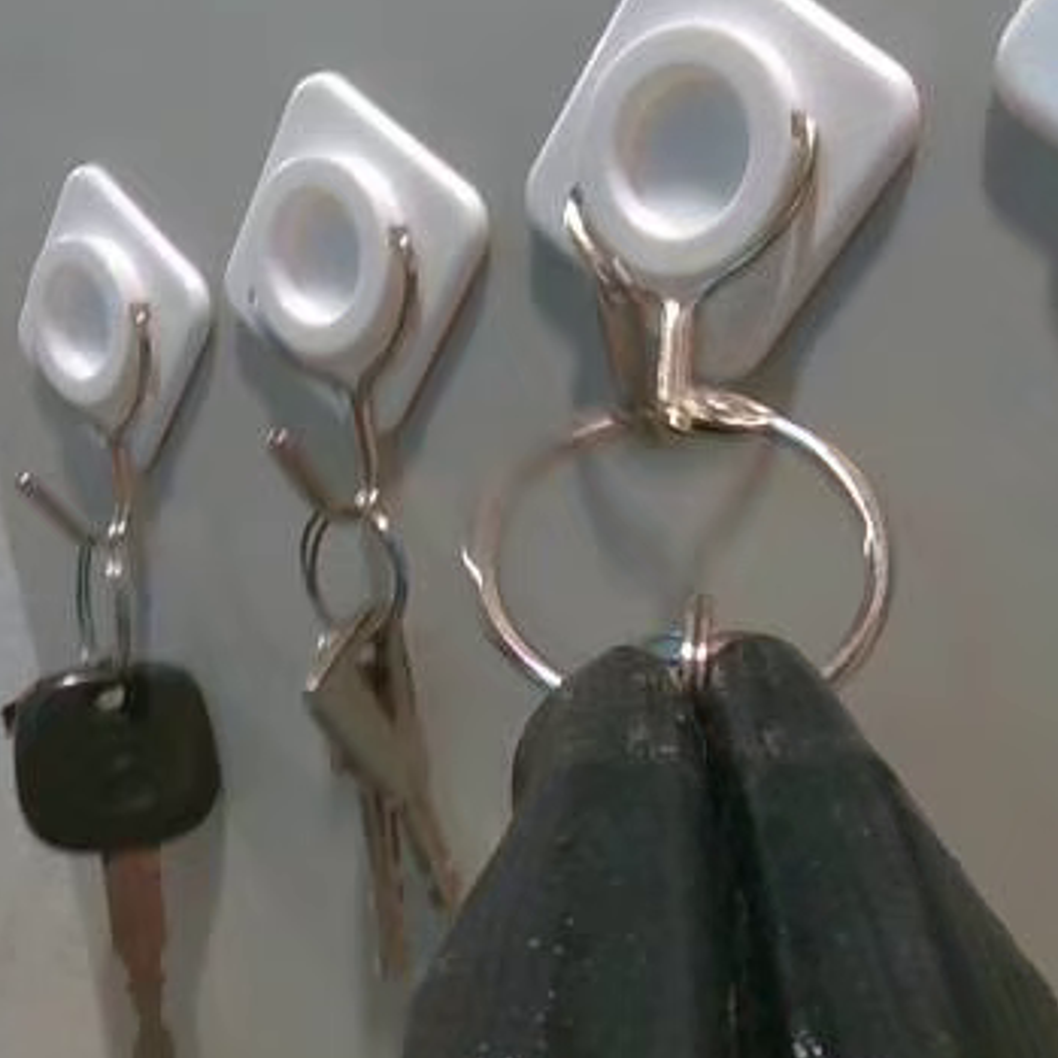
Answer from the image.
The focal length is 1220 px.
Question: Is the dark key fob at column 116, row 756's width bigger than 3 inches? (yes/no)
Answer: No.

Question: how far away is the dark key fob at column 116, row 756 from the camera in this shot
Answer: Around 21.0 centimetres.

